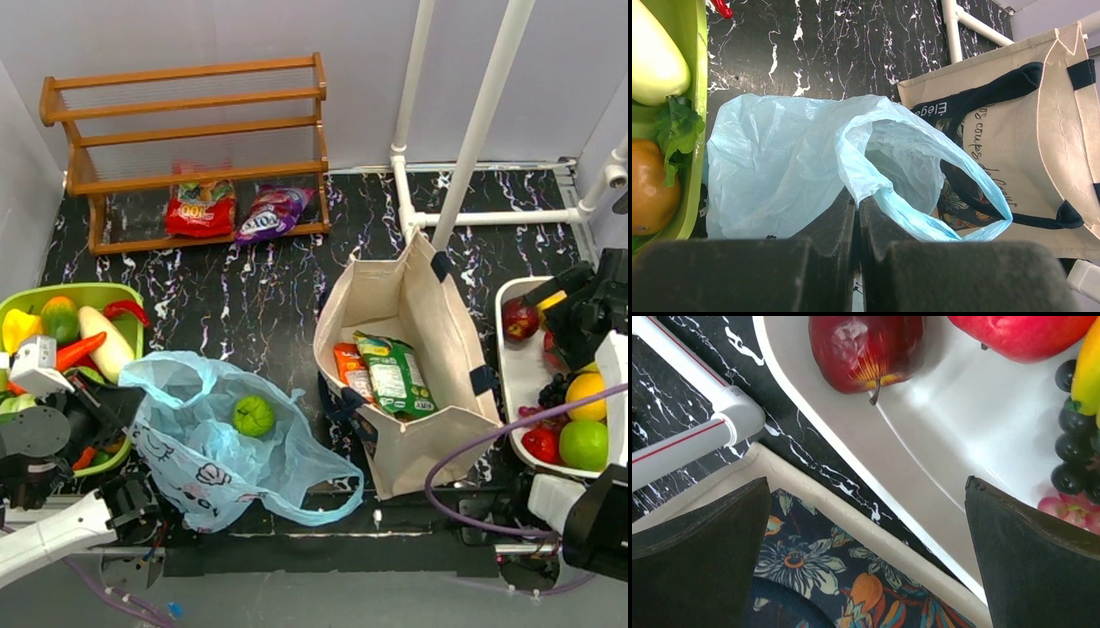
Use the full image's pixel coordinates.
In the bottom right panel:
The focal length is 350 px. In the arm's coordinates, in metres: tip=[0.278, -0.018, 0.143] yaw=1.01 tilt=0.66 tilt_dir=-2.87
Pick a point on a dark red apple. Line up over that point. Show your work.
Dark red apple: pixel (866, 321)
Spot straight below the gripper: (953, 399)
Error right in the image ≈ -0.033 m
Error up in the image ≈ 0.060 m
Image right, in the arm's axes = (cos(yaw), sin(yaw)) = (cos(1.01), sin(1.01)) = (0.532, 0.847)
Image up, in the arm's axes = (-sin(yaw), cos(yaw)) = (-0.847, 0.532)
Move = error right × image right + error up × image up = -0.033 × (0.532, 0.847) + 0.060 × (-0.847, 0.532) = (-0.068, 0.004) m
Target = tip + move = (0.278, -0.018) + (-0.068, 0.004) = (0.210, -0.014) m
Length of the move = √((-0.068)² + 0.004²) = 0.068 m
Lined up already (within 0.02 m)? 0.068 ≥ 0.02, so no
